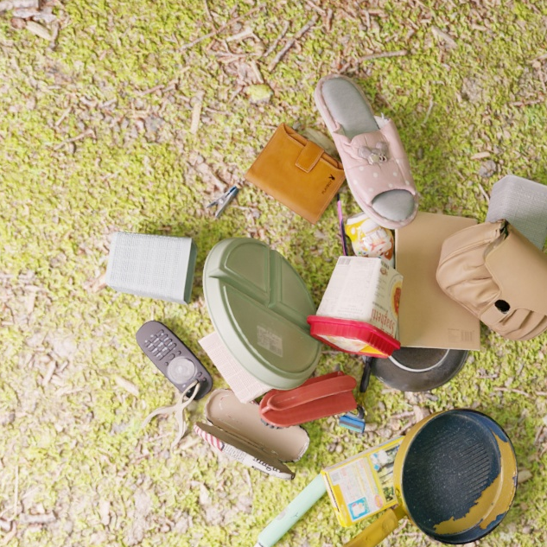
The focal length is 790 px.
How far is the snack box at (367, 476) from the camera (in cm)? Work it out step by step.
Edge pixels: (320, 474), (403, 438)
True size ≈ 13.3 cm
Size in pixels = √((403 - 320)² + (474 - 438)²) = 90 px
Depth = focal length · true size / size in pixels = 790 · 13.3 / 90 = 116.7 cm
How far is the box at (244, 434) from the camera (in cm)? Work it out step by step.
Edge pixels: (204, 407), (301, 457)
True size ≈ 15.6 cm
Size in pixels = √((301 - 204)² + (457 - 407)²) = 109 px
Depth = focal length · true size / size in pixels = 790 · 15.6 / 109 = 113.1 cm
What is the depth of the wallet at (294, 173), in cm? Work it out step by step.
Edge pixels: (263, 149), (334, 197)
True size ≈ 13.2 cm
Size in pixels = √((334 - 263)² + (197 - 149)²) = 86 px
Depth = focal length · true size / size in pixels = 790 · 13.2 / 86 = 121.3 cm
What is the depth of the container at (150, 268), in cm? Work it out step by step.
Edge pixels: (108, 258), (194, 272)
True size ≈ 12.5 cm
Size in pixels = √((194 - 108)² + (272 - 258)²) = 87 px
Depth = focal length · true size / size in pixels = 790 · 12.5 / 87 = 113.5 cm
